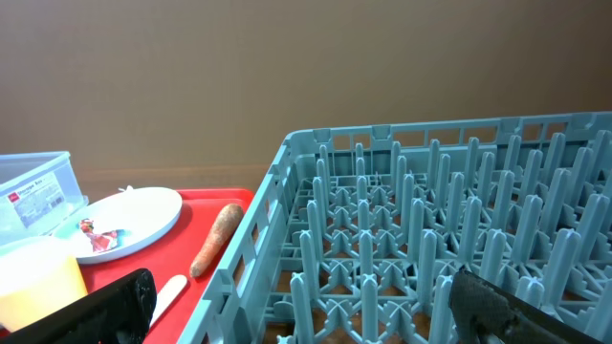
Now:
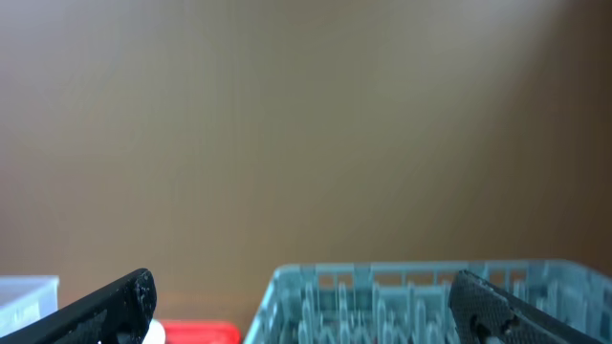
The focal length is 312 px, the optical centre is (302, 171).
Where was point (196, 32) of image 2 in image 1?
out of view
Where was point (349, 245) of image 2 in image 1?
[367, 106]
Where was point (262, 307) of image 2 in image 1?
[273, 165]
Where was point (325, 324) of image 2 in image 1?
[341, 184]
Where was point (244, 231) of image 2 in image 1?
[251, 97]
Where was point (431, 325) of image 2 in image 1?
[455, 179]
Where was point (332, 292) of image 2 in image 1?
[348, 153]
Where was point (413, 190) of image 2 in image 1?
[445, 37]
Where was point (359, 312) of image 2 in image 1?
[376, 172]
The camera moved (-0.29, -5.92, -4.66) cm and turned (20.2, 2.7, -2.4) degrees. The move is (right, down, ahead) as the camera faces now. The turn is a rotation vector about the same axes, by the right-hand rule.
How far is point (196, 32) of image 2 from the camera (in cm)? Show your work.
Match in image 1: out of view, so can't triangulate
Depth ≈ 61.4 cm
